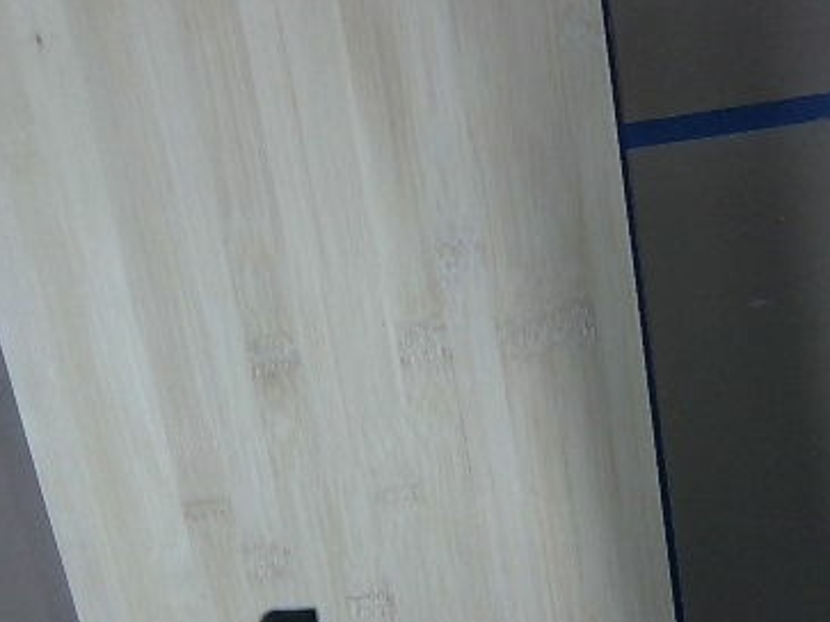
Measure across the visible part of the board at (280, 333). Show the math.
True size ≈ 24.1 cm
Edges: (9, 371), (634, 284)
Size in pixels = √((634 − 9)² + (371 − 284)²) = 631 px
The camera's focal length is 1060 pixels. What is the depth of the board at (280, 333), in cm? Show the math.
Distance = focal length × true size / size in pixels = 1060 × 24.1 / 631 = 40.5 cm
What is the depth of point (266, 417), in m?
0.411
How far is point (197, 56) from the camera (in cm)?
37.6
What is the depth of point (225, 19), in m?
0.374
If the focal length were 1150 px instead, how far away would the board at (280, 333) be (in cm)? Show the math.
Distance = focal length × true size / size in pixels = 1150 × 24.1 / 631 = 43.9 cm
